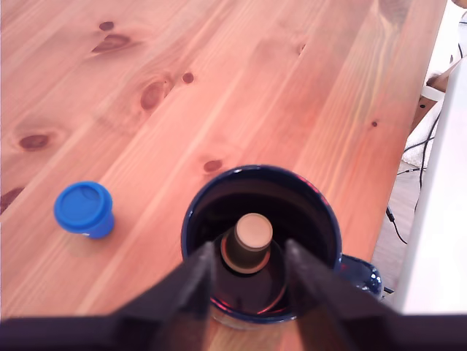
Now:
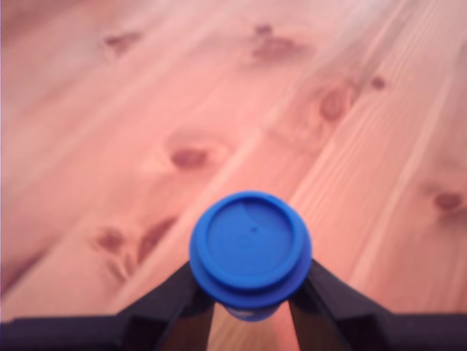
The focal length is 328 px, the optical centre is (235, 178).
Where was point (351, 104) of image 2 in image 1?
[165, 96]
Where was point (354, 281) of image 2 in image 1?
[140, 222]
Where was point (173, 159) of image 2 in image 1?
[21, 142]
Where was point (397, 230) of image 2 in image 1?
[175, 186]
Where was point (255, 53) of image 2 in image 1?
[96, 49]
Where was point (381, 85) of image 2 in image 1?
[190, 79]
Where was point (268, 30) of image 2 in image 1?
[110, 26]
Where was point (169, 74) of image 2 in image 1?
[21, 68]
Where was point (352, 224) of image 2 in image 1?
[147, 184]
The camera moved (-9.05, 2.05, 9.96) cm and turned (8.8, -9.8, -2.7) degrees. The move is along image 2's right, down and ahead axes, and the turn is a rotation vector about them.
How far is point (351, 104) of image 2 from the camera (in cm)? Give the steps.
Match in image 1: (165, 96)
Lens distortion: small
With the camera's turn undone = (165, 96) rotated by (-8.8, 9.8, 2.7) degrees = (226, 147)
Shift in x = 226 - 351 = -125 px
Pixels from centre = 226 - 235 = -9 px
Depth = (focal length * move right - pixels from centre * move ahead) / shift = (328 * (-9.05) - (-9) * 9.96) / (-125) = (-2968.4 - (-89.64)) / (-125) = -2878.76 / (-125) = 23.0 cm
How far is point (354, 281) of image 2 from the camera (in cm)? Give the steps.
Match in image 1: (140, 222)
Lens distortion: small
With the camera's turn undone = (140, 222) rotated by (-8.8, 9.8, 2.7) degrees = (193, 269)
Shift in x = 193 - 354 = -161 px
Pixels from centre = 193 - 235 = -42 px
Depth = (focal length * move right - pixels from centre * move ahead) / shift = (328 * (-9.05) - (-42) * 9.96) / (-161) = (-2968.4 - (-418.32)) / (-161) = -2550.08 / (-161) = 15.8 cm
